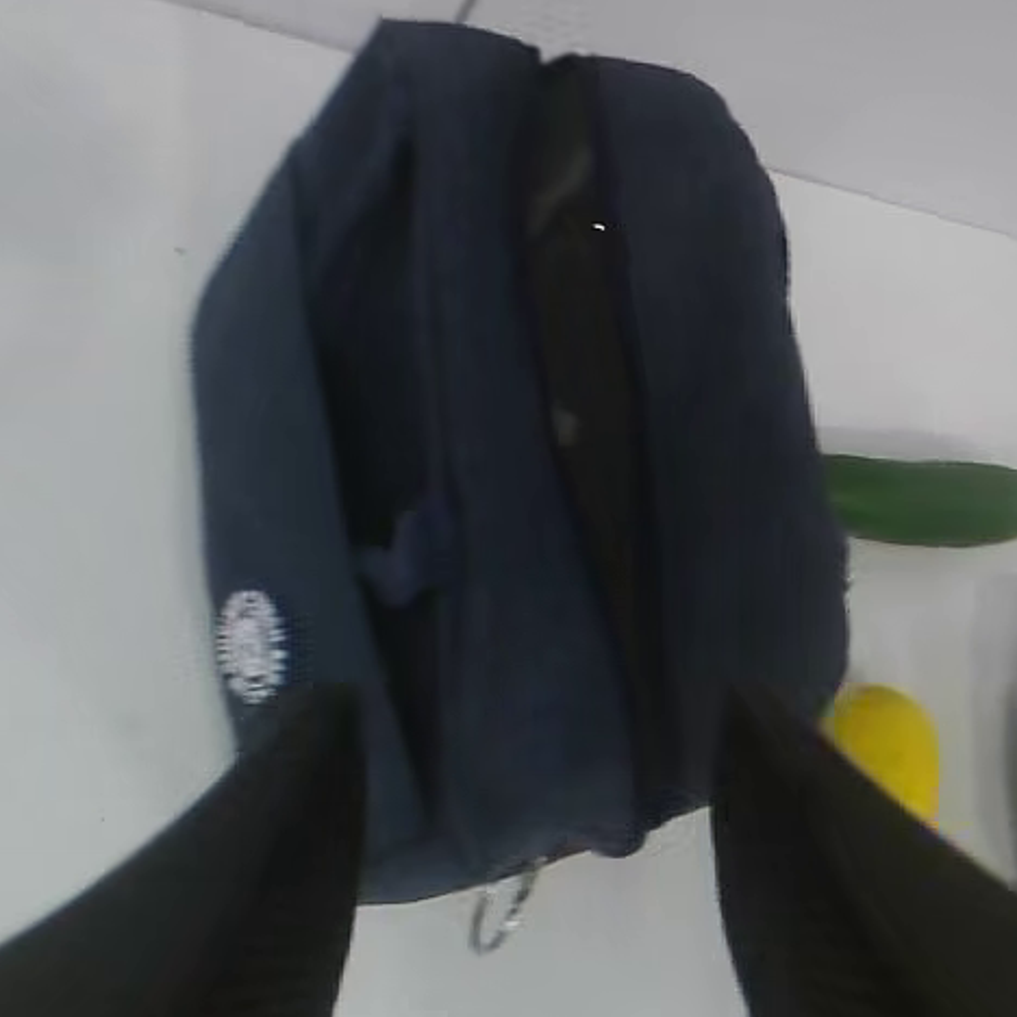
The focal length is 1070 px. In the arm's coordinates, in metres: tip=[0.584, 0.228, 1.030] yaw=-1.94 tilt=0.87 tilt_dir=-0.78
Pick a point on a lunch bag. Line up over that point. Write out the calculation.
Lunch bag: pixel (503, 487)
Spot straight below the gripper: (186, 861)
Gap right in the image ≈ 0.041 m
Gap up in the image ≈ 0.078 m
Image right, in the arm's axes = (cos(yaw), sin(yaw)) = (cos(-1.94), sin(-1.94)) = (-0.361, -0.933)
Image up, in the arm's axes = (-sin(yaw), cos(yaw)) = (0.933, -0.361)
Move = gap right × image right + gap up × image up = 0.041 × (-0.361, -0.933) + 0.078 × (0.933, -0.361) = (0.058, -0.066) m
Goal = tip + move = (0.584, 0.228) + (0.058, -0.066) = (0.642, 0.162) m
Length of the move = √(0.058² + (-0.066)²) = 0.088 m
Already lined up (within 0.02 m)? 0.088 ≥ 0.02, so no
